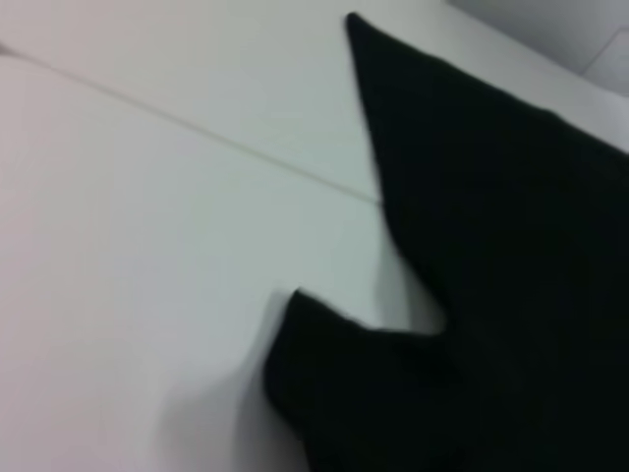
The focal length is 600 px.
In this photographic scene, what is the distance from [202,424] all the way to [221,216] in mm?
119

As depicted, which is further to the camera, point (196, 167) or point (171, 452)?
point (196, 167)

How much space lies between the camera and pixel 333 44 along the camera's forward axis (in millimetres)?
558

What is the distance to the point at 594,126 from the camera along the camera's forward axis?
0.73m

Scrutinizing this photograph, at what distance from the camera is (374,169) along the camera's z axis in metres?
0.43

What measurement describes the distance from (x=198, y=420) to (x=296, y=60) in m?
0.34

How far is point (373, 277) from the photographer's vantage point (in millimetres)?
336

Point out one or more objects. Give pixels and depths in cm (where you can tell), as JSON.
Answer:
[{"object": "shirt", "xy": [491, 247]}, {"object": "worktop", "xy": [148, 217], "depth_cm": 28.6}]

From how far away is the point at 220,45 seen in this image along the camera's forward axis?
1.468ft

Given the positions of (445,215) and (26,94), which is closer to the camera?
(26,94)

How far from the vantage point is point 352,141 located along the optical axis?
440mm

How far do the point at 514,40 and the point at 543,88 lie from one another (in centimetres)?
14.7

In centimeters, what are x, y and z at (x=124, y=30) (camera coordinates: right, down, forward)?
(-12.1, -13.8, 40.0)

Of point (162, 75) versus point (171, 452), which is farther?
point (162, 75)

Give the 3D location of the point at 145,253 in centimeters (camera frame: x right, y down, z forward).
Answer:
(-7.3, 0.6, 26.9)

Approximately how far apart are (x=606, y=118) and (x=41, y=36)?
698 mm

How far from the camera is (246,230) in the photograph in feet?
1.03

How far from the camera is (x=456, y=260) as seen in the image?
38.2 cm
